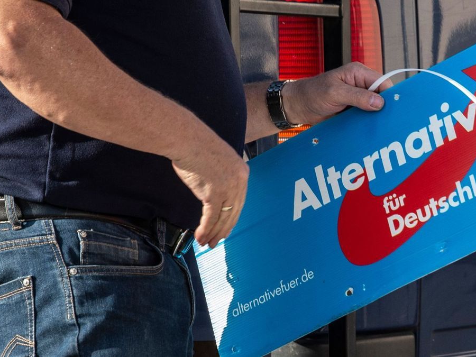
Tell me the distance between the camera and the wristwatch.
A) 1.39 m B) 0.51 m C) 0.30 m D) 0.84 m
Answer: A
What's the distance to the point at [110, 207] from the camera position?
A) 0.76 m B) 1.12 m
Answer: B
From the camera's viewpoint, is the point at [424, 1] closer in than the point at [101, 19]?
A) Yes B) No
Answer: B
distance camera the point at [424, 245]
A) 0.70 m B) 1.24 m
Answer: B
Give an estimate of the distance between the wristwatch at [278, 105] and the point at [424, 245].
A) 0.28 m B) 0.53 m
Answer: A
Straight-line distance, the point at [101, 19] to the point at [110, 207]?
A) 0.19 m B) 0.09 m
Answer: A
